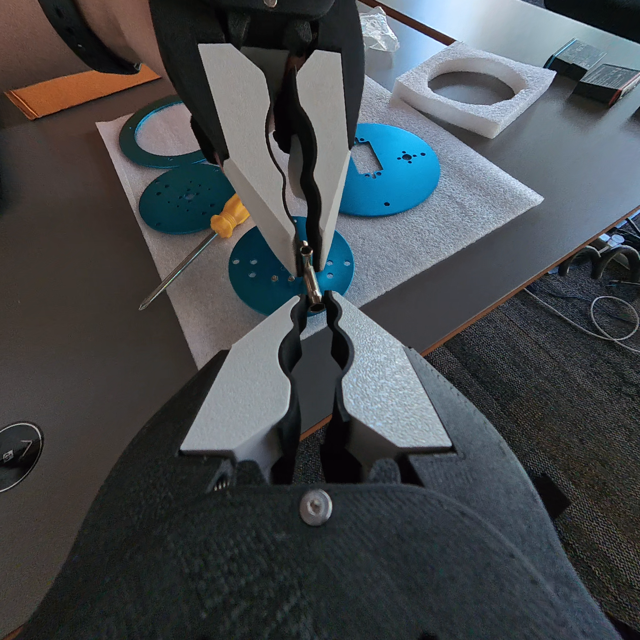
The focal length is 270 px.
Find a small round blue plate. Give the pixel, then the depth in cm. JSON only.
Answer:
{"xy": [263, 277], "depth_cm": 16.8}

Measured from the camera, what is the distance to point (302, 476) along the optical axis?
0.753 meters

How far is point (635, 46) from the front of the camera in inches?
12.19

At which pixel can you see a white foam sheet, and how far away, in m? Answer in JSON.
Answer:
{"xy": [433, 221], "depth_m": 0.204}

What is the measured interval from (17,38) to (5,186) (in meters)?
0.146

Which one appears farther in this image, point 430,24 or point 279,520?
point 430,24

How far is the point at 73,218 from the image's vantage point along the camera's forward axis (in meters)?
0.221

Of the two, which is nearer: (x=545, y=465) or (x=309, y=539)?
(x=309, y=539)

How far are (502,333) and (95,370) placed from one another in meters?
1.053

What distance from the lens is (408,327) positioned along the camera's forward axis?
169 millimetres

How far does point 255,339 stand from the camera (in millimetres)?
101

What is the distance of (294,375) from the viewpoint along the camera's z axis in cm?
15.8

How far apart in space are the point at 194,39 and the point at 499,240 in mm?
208

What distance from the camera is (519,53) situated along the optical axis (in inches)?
12.38

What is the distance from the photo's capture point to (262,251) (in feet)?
0.577

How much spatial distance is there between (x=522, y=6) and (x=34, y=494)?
27.96 inches

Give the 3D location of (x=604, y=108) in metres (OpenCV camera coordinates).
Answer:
(0.277, -0.206, 0.261)

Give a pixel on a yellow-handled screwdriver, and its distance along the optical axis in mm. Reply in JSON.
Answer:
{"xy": [228, 218], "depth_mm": 195}

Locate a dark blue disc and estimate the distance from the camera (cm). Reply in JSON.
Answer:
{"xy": [183, 204], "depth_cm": 21.9}

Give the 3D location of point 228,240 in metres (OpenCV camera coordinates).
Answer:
(-0.069, -0.060, 0.203)

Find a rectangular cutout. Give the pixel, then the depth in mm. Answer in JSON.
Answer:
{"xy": [366, 159], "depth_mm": 236}

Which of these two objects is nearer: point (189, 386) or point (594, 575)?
point (189, 386)

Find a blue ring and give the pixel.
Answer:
[134, 147]
